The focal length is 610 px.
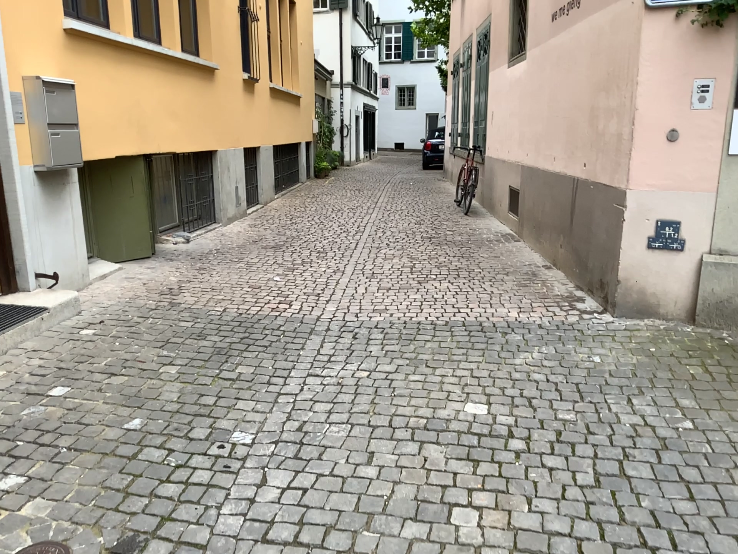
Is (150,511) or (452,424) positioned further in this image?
(452,424)

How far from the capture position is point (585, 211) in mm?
4922

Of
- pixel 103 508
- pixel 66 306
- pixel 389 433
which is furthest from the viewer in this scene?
pixel 66 306

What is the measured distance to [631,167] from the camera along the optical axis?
417cm

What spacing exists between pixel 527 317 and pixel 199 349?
2336 millimetres

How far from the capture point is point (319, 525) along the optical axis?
7.25 ft

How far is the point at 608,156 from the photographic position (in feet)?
14.7

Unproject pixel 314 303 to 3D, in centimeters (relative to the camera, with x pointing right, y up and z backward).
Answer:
(-40, -21, -498)

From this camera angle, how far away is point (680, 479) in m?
2.43

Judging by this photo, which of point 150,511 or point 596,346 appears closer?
point 150,511

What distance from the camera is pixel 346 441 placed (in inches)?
110

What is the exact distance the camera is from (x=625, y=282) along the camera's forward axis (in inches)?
170

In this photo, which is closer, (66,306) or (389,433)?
(389,433)

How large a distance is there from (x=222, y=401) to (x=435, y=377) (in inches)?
46.7

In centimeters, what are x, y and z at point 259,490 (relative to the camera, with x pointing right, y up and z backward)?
(-41, -85, -243)

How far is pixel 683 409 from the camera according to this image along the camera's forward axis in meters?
2.98

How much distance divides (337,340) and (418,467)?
5.45ft

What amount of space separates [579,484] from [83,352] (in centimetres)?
290

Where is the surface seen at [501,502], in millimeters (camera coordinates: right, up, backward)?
(526, -851, -2318)

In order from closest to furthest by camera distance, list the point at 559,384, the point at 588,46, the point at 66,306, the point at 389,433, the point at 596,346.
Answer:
1. the point at 389,433
2. the point at 559,384
3. the point at 596,346
4. the point at 66,306
5. the point at 588,46

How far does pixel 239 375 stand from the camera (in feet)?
11.6

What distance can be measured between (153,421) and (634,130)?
11.5 ft

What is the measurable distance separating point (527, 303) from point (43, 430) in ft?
11.3
